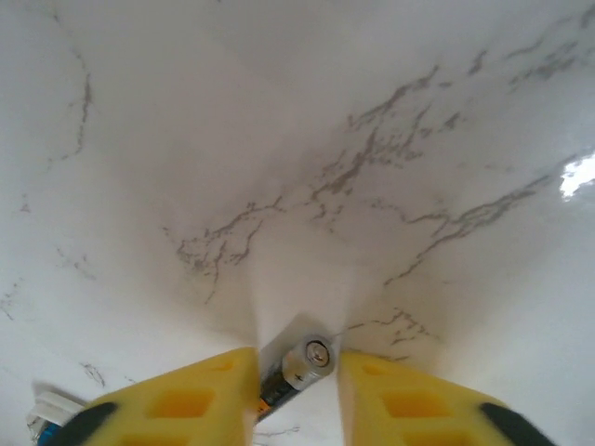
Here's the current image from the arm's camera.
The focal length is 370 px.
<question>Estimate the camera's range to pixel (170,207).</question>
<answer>Somewhere near 80 mm.</answer>
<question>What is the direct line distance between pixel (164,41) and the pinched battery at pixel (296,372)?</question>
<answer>75 mm or so.</answer>
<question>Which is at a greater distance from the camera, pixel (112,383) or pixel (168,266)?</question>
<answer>That's pixel (112,383).</answer>
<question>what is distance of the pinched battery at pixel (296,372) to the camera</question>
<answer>About 88 mm.</answer>
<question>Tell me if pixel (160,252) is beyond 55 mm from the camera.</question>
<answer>Yes.</answer>
